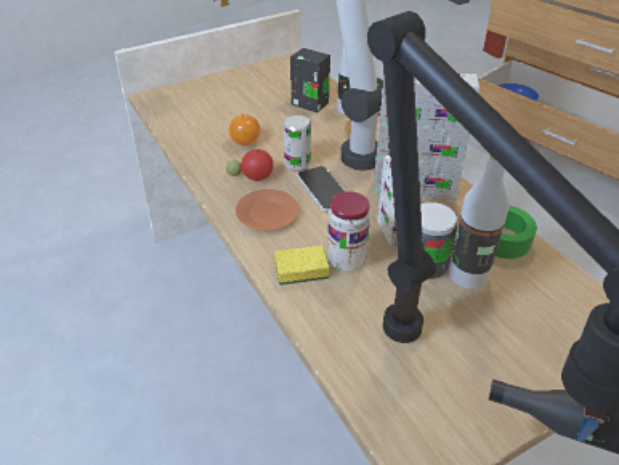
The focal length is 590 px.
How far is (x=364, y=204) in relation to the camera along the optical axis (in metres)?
1.111

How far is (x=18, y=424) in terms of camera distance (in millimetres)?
1589

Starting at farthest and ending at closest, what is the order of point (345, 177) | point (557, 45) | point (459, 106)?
point (557, 45) → point (345, 177) → point (459, 106)

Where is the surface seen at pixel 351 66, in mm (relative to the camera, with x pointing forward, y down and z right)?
(1295, -370, 94)

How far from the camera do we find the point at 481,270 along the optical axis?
1126 mm

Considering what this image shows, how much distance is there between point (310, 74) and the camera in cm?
156.8

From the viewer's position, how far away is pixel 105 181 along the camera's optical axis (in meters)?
2.376

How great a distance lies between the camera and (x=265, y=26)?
1.807 metres

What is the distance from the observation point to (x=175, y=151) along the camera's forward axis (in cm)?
149.3

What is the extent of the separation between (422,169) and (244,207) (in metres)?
0.403

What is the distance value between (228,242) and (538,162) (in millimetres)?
716

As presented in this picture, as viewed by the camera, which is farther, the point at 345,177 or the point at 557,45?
the point at 557,45

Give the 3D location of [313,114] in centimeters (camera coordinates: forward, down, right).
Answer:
(163.0, -33.1, 1.0)

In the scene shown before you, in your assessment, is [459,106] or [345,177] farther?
[345,177]

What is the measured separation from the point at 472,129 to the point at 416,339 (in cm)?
46.1

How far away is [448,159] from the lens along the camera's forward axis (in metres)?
1.285

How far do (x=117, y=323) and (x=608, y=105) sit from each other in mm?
1989
